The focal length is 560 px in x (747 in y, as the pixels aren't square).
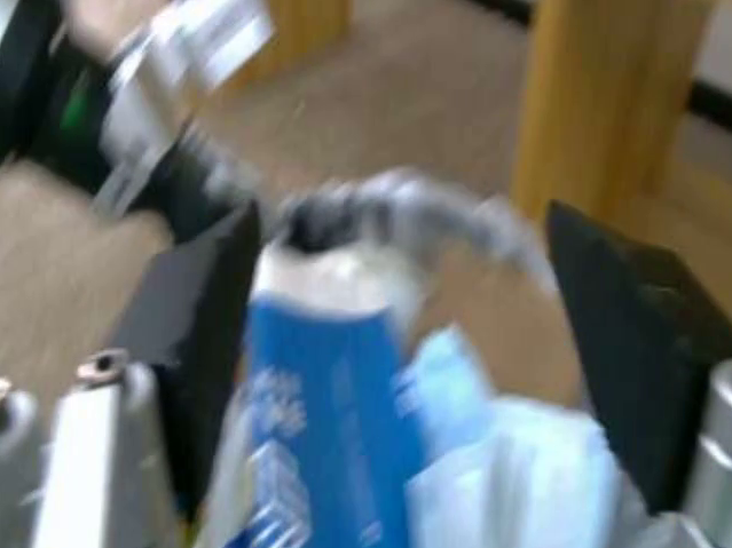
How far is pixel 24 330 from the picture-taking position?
0.724 metres

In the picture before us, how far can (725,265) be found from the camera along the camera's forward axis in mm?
629

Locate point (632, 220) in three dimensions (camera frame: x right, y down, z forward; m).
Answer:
(0.322, -0.050, 0.673)

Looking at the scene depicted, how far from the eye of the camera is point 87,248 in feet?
2.646

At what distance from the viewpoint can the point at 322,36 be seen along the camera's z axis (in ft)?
3.691

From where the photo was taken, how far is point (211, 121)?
0.977 m

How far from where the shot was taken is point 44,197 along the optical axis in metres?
0.867

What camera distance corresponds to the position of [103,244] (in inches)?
31.94

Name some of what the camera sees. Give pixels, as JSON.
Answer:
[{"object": "blue-white packet", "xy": [327, 452]}, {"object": "trash bin", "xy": [407, 206]}]

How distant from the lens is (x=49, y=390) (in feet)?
2.200
